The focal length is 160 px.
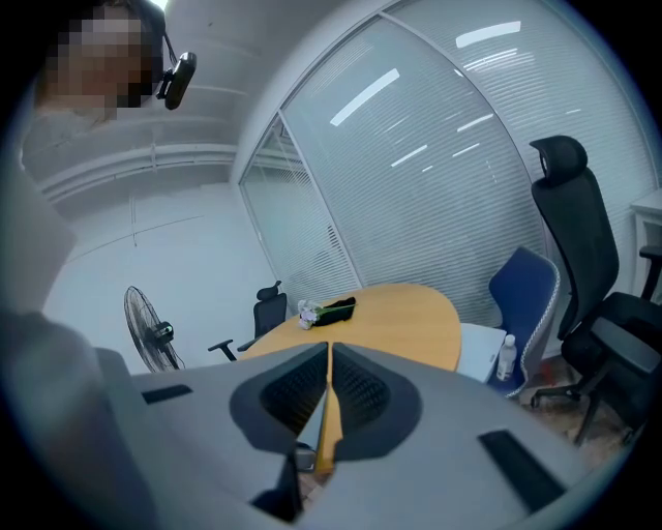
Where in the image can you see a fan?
(154, 322)

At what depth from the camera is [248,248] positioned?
181.8 cm

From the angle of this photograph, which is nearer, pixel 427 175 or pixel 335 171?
pixel 427 175

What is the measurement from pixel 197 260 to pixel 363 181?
184.7cm

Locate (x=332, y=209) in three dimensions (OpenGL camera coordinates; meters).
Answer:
(0.003, 0.379, -1.044)

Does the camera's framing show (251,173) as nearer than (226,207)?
Yes

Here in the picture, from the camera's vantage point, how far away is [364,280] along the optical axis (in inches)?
41.83

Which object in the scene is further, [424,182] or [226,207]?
[226,207]

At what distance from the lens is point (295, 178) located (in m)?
1.16

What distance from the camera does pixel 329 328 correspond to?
665 millimetres

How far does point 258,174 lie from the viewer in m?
1.48

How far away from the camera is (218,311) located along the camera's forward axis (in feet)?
4.71

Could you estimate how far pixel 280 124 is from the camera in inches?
42.11

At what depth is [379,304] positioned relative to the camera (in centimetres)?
69.3

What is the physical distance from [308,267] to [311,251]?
17.1cm

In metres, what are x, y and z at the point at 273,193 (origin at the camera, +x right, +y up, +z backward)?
(-0.575, 0.698, -1.393)

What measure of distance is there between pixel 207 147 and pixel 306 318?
2.17 m

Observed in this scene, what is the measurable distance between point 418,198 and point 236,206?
2149mm
